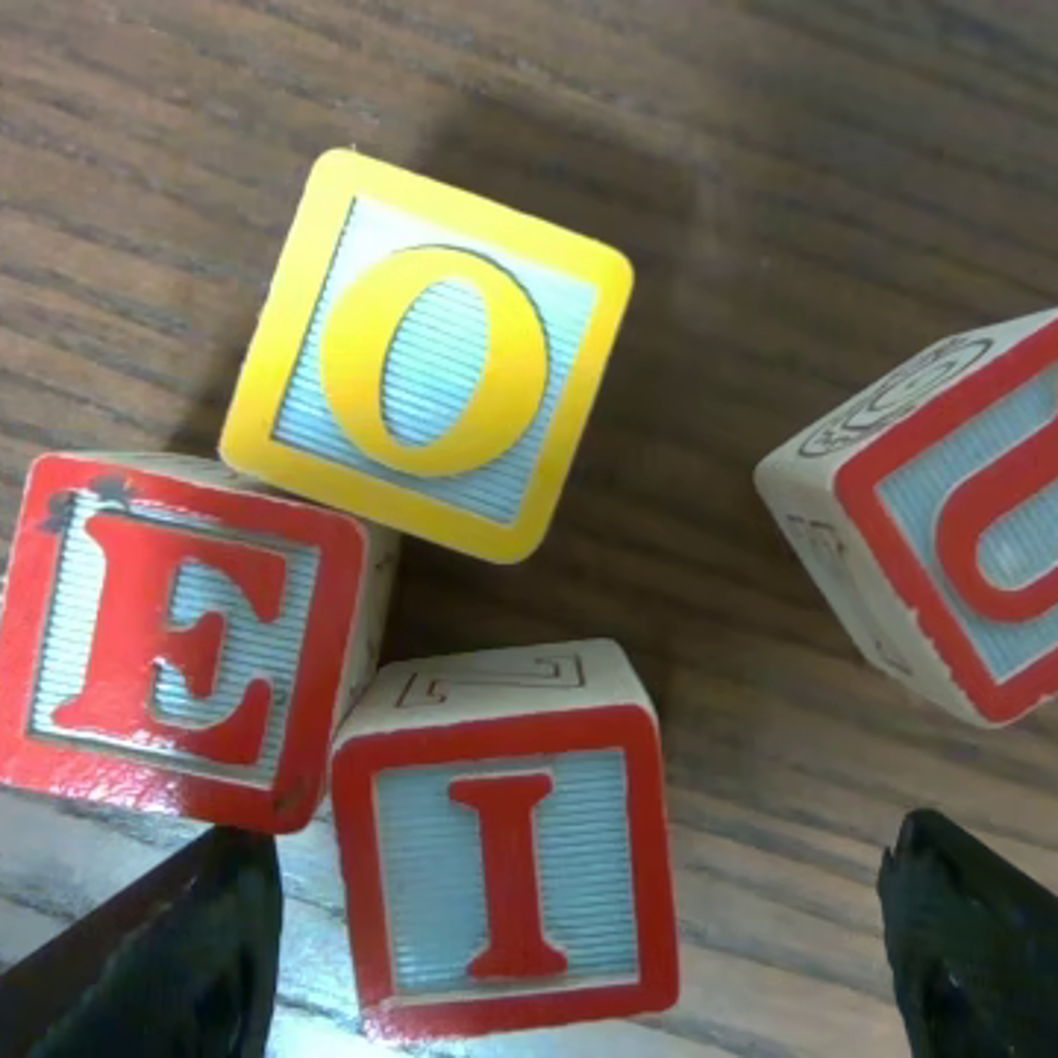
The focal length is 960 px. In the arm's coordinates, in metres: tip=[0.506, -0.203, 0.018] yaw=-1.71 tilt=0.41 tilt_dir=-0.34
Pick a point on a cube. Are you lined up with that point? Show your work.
Cube: at (498, 774)
Spot straight below the gripper: (564, 867)
Error right in the image ≈ -0.007 m
Error up in the image ≈ 0.011 m
Image right, in the arm's axes = (cos(yaw), sin(yaw)) = (cos(-1.71), sin(-1.71)) = (-0.139, -0.990)
Image up, in the arm's axes = (-sin(yaw), cos(yaw)) = (0.990, -0.139)
Move = error right × image right + error up × image up = -0.007 × (-0.139, -0.990) + 0.011 × (0.990, -0.139) = (0.012, 0.005) m
New position = tip + move = (0.506, -0.203) + (0.012, 0.005) = (0.518, -0.198) m
Length of the move = √(0.012² + 0.005²) = 0.013 m
Lined up (within 0.02 m)? 0.013 < 0.02, so yes
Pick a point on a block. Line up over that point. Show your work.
Block: at (445, 304)
Spot straight below the gripper: (564, 867)
Error right in the image ≈ -0.011 m
Error up in the image ≈ 0.053 m
Image right, in the arm's axes = (cos(yaw), sin(yaw)) = (cos(-1.71), sin(-1.71)) = (-0.139, -0.990)
Image up, in the arm's axes = (-sin(yaw), cos(yaw)) = (0.990, -0.139)
Move = error right × image right + error up × image up = -0.011 × (-0.139, -0.990) + 0.053 × (0.990, -0.139) = (0.054, 0.004) m
New position = tip + move = (0.506, -0.203) + (0.054, 0.004) = (0.560, -0.199) m
Length of the move = √(0.054² + 0.004²) = 0.054 m
Lined up before moving (within 0.02 m)? 0.054 ≥ 0.02, so no
